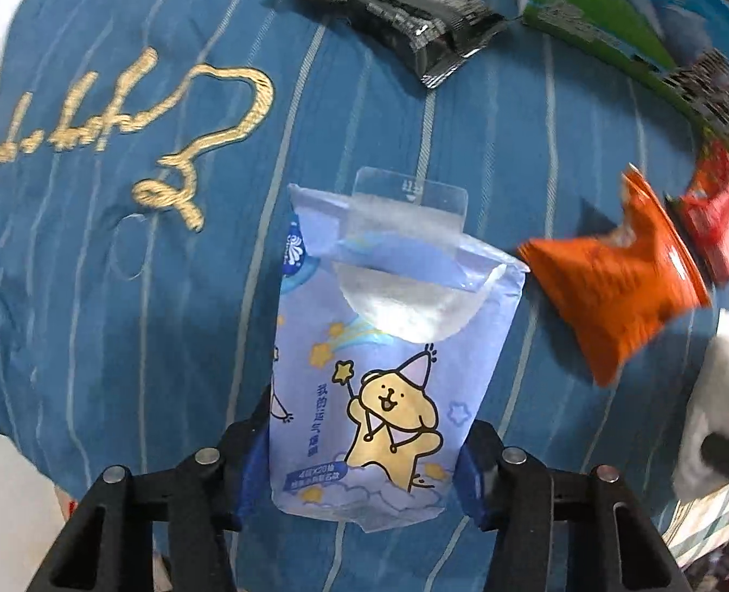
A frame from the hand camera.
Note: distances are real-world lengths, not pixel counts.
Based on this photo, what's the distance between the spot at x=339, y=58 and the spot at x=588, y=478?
20.9 centimetres

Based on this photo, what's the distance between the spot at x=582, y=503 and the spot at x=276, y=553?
18.3 centimetres

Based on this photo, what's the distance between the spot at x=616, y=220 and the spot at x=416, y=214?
14.5 centimetres

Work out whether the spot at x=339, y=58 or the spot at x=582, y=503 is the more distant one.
the spot at x=339, y=58

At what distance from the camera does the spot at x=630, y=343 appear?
11.9 centimetres

